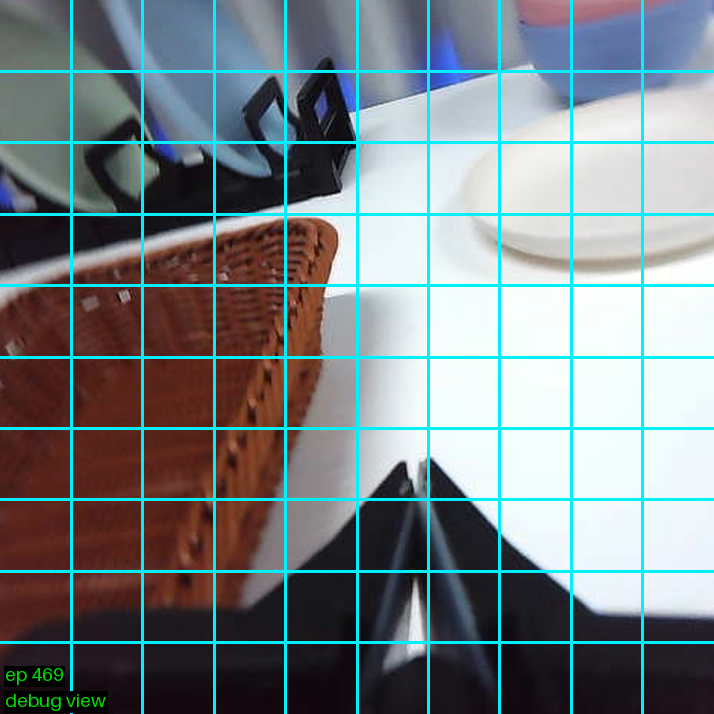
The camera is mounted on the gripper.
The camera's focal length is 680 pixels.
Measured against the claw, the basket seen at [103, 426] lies left.
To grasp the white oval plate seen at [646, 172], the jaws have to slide right.
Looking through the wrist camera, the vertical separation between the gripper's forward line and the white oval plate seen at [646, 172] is 19 mm up.
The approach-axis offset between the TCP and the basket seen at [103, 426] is 220 mm.
